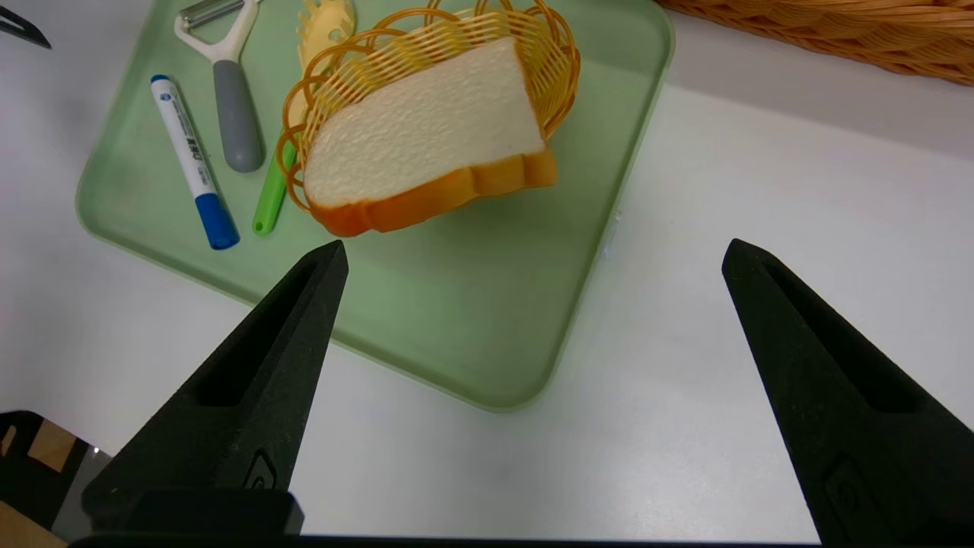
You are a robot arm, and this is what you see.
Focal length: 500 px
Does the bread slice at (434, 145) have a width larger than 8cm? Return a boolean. True
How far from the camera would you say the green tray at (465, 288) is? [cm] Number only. 31.1
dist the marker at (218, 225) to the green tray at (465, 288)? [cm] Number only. 18.0
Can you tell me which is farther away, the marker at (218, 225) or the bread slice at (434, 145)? marker
